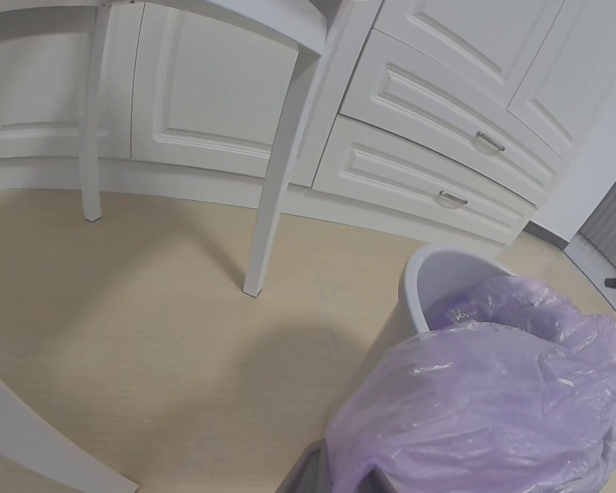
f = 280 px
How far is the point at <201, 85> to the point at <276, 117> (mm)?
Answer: 157
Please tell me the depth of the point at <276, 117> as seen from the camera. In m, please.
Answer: 0.551
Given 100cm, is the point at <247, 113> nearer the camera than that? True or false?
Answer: true
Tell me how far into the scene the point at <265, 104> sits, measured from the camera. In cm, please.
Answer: 53.0
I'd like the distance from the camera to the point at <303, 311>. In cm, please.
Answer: 45.1
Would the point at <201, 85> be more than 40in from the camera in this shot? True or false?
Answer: false
